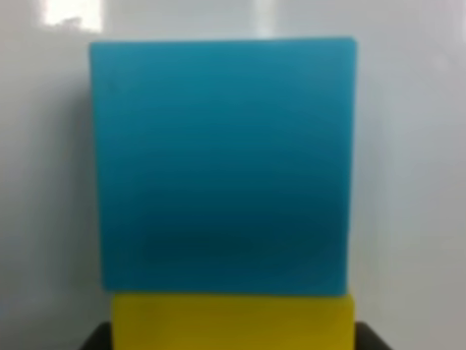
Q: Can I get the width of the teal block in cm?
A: 4.0
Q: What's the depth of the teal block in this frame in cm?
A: 9.3
